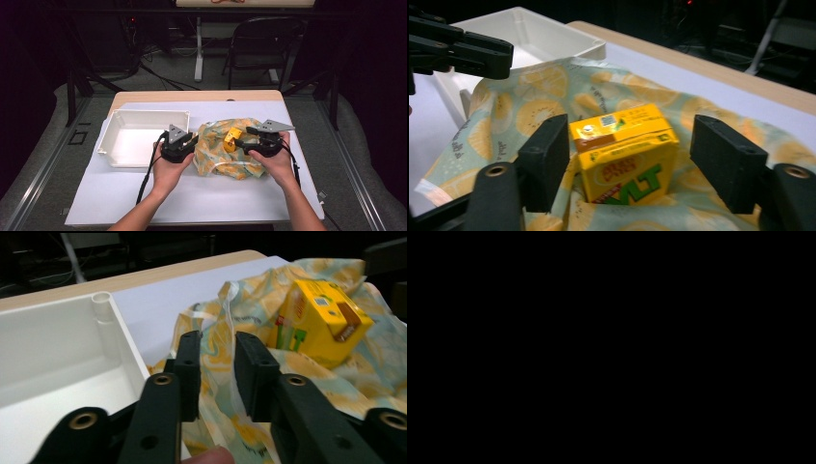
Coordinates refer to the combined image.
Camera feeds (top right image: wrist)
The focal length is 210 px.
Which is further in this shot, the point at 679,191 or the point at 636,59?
the point at 636,59

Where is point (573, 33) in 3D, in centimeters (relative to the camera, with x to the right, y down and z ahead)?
(-6.4, -13.6, 34.7)

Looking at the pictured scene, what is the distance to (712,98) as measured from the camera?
32.3 centimetres

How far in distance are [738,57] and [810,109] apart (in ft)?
5.201

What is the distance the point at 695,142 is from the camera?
3.90 inches

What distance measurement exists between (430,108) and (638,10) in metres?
1.441

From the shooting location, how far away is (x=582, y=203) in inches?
5.83

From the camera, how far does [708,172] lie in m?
0.088

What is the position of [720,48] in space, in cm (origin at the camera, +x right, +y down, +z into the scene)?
(92.7, -56.8, 177.5)

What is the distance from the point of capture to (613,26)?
1.584 m

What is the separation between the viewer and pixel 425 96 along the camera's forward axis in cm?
36.0

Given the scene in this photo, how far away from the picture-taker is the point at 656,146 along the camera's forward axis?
130 millimetres

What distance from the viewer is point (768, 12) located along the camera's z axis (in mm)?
1407

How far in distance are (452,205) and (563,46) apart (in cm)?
36.8

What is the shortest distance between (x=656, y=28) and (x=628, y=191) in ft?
5.215

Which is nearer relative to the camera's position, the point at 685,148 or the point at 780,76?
the point at 685,148

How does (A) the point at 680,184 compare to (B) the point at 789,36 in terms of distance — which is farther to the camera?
(B) the point at 789,36

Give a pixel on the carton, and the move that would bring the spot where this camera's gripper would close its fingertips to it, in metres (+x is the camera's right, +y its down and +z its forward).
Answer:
[625, 154], offset (-0.001, 0.017, 0.015)
